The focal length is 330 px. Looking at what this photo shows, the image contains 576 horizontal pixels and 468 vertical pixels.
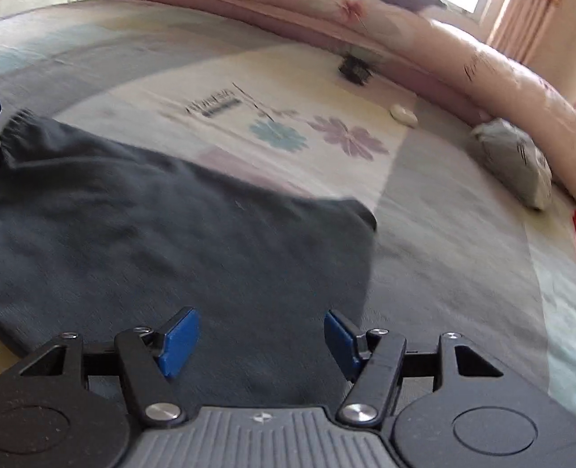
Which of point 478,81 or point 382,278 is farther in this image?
point 478,81

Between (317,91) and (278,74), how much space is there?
8.0cm

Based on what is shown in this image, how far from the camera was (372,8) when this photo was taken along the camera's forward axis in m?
0.67

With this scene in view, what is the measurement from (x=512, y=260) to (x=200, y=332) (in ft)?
1.24

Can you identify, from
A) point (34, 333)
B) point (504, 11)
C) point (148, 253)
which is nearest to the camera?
point (34, 333)

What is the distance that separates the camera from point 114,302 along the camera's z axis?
6.58 inches

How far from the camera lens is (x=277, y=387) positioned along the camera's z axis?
0.549ft

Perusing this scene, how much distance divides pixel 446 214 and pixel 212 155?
0.901 ft

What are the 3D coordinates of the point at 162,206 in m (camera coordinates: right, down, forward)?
(-0.086, -0.019, 0.219)

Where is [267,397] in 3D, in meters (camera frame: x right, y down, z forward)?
(-0.010, 0.087, 0.162)

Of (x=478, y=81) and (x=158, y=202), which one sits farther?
(x=478, y=81)

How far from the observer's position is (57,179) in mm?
201

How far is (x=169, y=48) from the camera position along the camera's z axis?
51.9 centimetres

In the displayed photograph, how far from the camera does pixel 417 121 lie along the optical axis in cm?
54.5

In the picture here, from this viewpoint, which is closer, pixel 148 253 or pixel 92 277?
pixel 92 277

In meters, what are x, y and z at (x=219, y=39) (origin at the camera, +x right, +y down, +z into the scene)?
(-0.141, -0.426, 0.629)

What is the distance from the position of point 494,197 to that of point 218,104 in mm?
439

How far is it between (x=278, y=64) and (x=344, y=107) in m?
0.18

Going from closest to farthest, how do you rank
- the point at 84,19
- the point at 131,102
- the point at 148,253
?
the point at 148,253
the point at 131,102
the point at 84,19

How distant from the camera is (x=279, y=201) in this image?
0.802ft

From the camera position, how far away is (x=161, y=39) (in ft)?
1.84

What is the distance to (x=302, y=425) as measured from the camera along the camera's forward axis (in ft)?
0.17

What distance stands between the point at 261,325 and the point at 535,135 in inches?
33.32
